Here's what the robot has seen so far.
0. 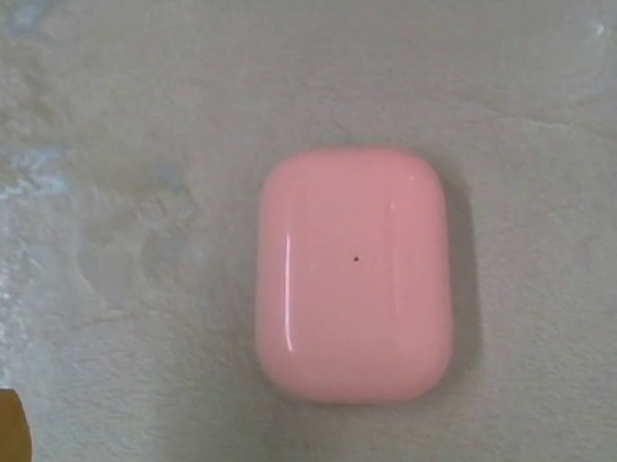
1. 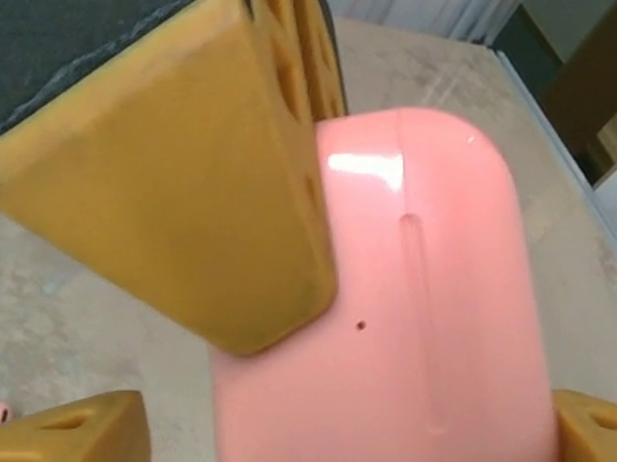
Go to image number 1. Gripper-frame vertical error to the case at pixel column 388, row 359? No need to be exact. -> A correction of 2 cm up.
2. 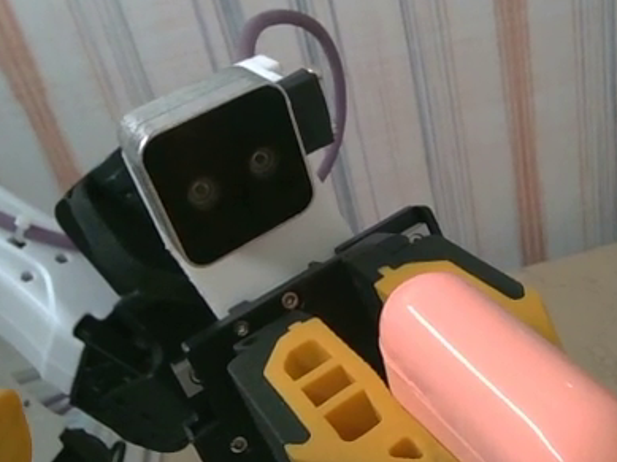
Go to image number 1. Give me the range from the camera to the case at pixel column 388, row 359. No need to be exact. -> 8 cm or so.
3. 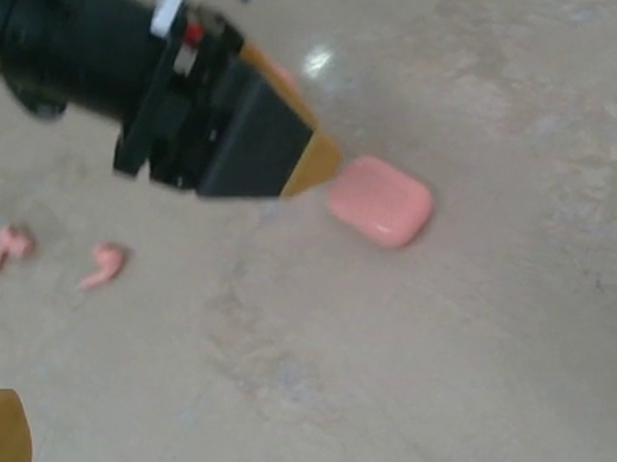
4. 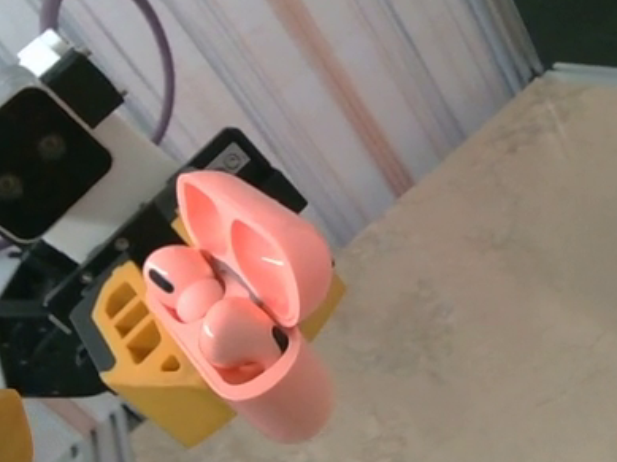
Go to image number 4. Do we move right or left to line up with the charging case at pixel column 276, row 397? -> For the charging case at pixel column 276, row 397, it's left.
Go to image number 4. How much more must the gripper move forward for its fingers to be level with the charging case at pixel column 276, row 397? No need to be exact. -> Estimated 3 cm.
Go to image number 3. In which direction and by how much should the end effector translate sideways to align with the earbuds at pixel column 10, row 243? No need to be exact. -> I'd say 21 cm left.
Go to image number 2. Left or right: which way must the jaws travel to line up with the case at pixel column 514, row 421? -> It's right for the case at pixel column 514, row 421.
